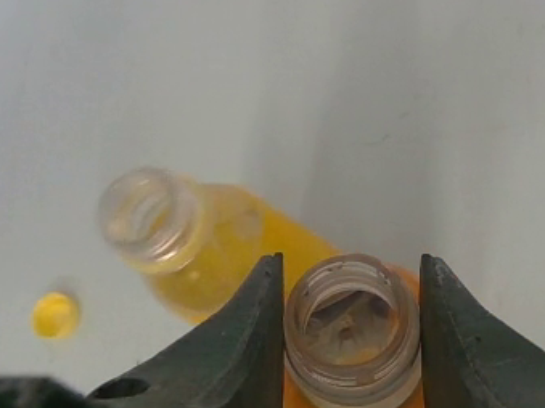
Putting the yellow cap located at (x=57, y=310) into the spot the yellow bottle located at (x=192, y=236) currently occupies means moving it which way in the image, right or left? Answer: right
Of the yellow bottle located at (x=192, y=236) or the yellow cap located at (x=57, y=310), which one would someone be wrong to call the one on the left in this photo? Answer: the yellow bottle
